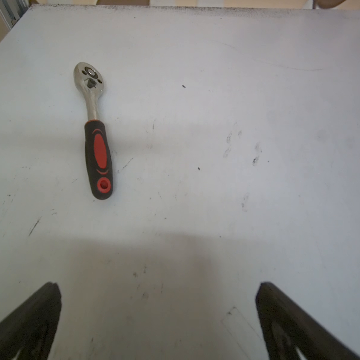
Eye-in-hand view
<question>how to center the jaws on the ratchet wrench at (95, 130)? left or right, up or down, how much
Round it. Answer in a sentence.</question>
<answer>The offset is 0.05 m to the left and 0.05 m up.</answer>
